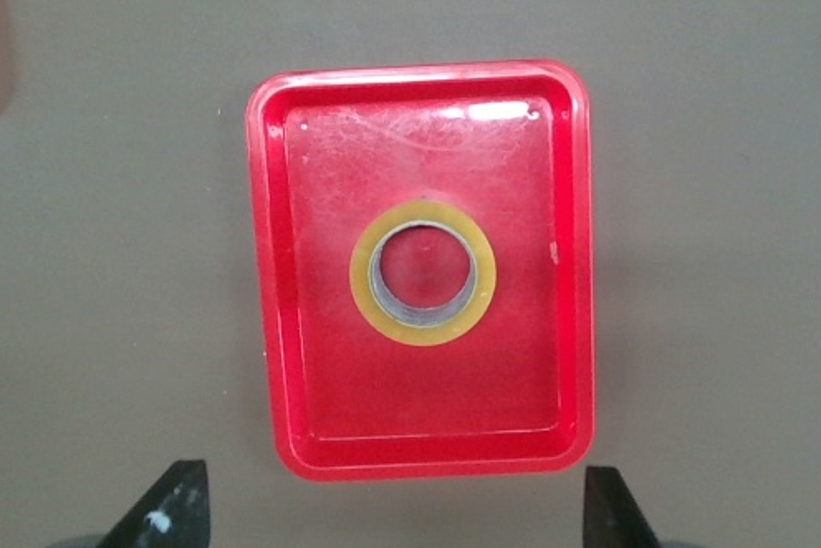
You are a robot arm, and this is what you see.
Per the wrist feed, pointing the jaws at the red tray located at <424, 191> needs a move up.
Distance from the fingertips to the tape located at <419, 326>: 13.0 inches.
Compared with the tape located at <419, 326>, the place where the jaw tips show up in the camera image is lower.
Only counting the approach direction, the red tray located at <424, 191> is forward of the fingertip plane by 14.8 inches.
